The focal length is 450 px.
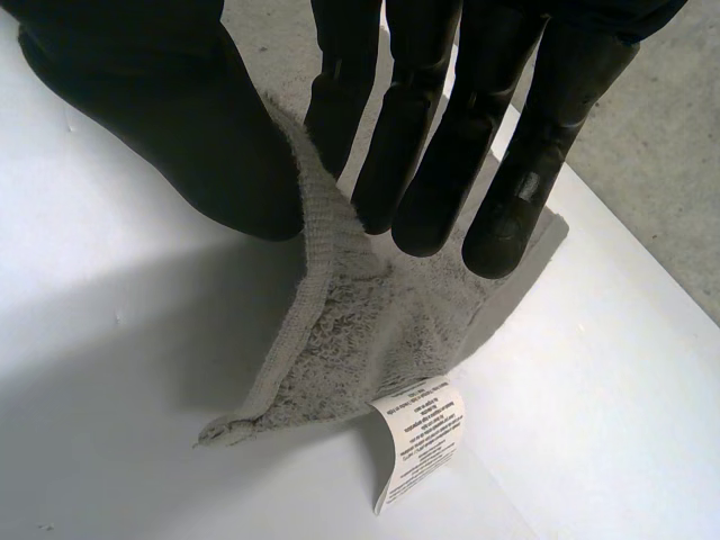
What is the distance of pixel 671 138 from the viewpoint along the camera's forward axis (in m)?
0.555

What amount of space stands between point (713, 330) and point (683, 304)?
4.8 cm

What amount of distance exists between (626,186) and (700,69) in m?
0.152

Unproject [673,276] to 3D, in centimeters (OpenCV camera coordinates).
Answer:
(42.7, 1.3, 59.1)

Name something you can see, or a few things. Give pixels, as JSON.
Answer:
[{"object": "white label", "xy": [419, 432]}]

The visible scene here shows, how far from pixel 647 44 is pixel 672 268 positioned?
0.289 metres

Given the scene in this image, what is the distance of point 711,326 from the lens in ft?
1.832

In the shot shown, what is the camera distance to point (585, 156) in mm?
617

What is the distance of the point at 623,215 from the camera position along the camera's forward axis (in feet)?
1.993

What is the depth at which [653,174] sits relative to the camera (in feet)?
1.892

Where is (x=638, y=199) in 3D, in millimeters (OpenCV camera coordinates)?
(381, -90, 594)

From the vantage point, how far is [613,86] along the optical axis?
576 mm

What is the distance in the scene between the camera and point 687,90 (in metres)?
0.533

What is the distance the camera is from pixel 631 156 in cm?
58.5

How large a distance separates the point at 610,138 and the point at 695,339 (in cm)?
27.5
